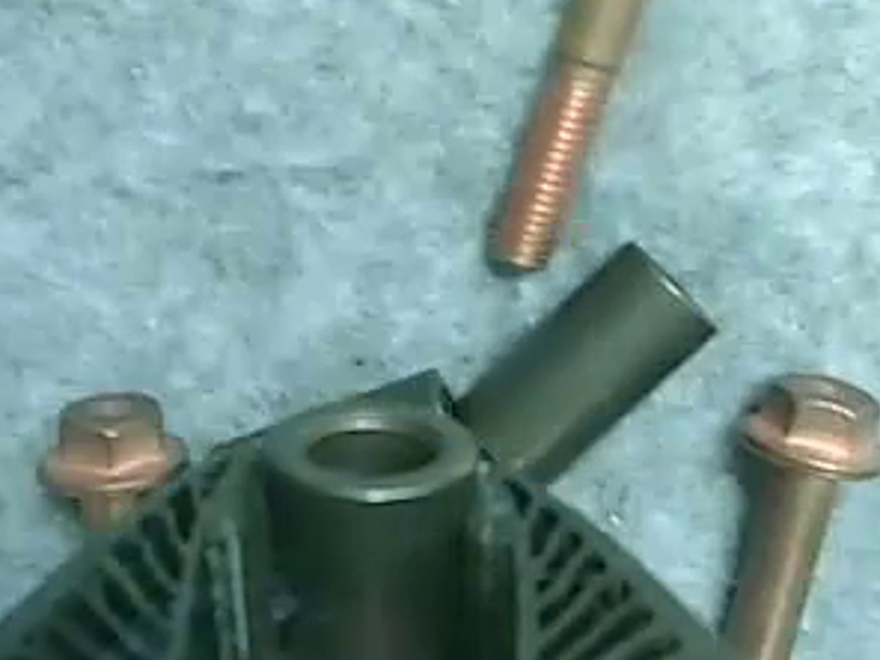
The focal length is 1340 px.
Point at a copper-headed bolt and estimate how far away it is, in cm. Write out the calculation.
Pixel: (117, 453)
Endpoints: (66, 495), (157, 404)
Span in the image = sqrt((157 - 66)**2 + (495 - 404)**2) = 129 px
Physical span ~ 1.7 cm
Depth = focal length * physical span / span in the image = 1340 * 1.7 / 129 = 17.7 cm
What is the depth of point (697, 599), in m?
0.197
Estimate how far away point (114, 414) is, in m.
0.184
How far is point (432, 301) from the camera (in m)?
0.191
